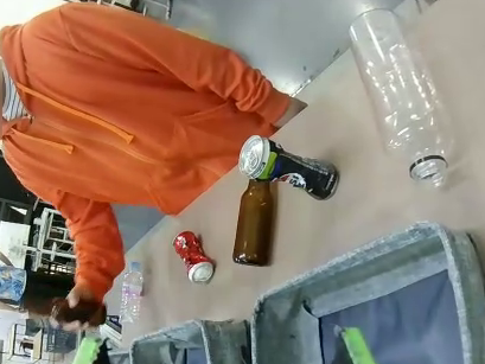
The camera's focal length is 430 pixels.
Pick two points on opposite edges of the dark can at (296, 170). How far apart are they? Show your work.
Actual size ≈ 14.0 cm
Edges: (241, 152), (337, 184)
Size in pixels = √((337 − 241)² + (184 − 152)²) = 101 px
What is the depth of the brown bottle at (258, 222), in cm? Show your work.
Actual size ≈ 5.7 cm
Edges: (238, 221), (273, 224)
Size in pixels = √((273 − 238)² + (224 − 221)²) = 35 px
Distance = focal length × actual size ÷ size in pixels = 430 × 5.7 ÷ 35 = 70.0 cm
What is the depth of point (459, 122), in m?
0.407
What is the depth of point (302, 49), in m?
2.311
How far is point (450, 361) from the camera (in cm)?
36.0
